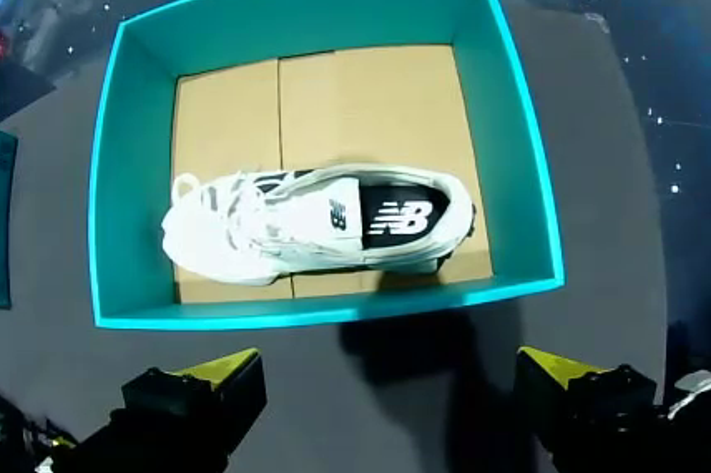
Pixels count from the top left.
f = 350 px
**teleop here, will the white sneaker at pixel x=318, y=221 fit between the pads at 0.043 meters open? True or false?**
False

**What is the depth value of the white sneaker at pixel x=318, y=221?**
Close to 0.258 meters.

